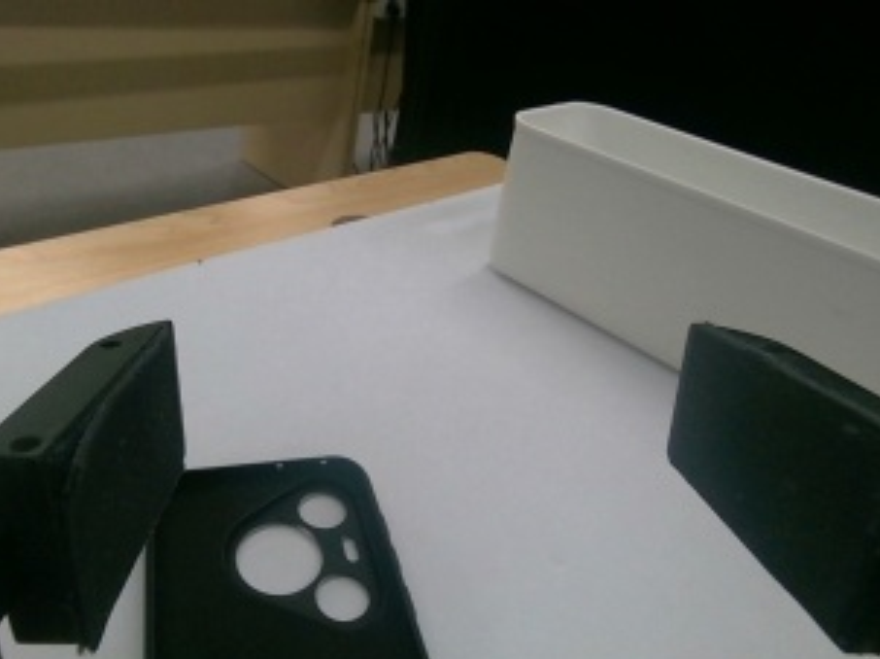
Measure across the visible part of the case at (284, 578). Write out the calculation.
True size ≈ 8.0 cm
Edges: (150, 578), (400, 578)
Apparent size = 400 − 150 = 250 px
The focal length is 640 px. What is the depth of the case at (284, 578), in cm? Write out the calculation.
Depth = focal length × true size ÷ apparent size = 640 × 8.0 ÷ 250 = 20.5 cm
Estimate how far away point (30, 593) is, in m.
0.068
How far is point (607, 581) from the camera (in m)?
0.225
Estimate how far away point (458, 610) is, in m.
0.208
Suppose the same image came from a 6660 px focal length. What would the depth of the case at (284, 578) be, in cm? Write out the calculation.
Depth = focal length × true size ÷ apparent size = 6660 × 8.0 ÷ 250 = 213.1 cm
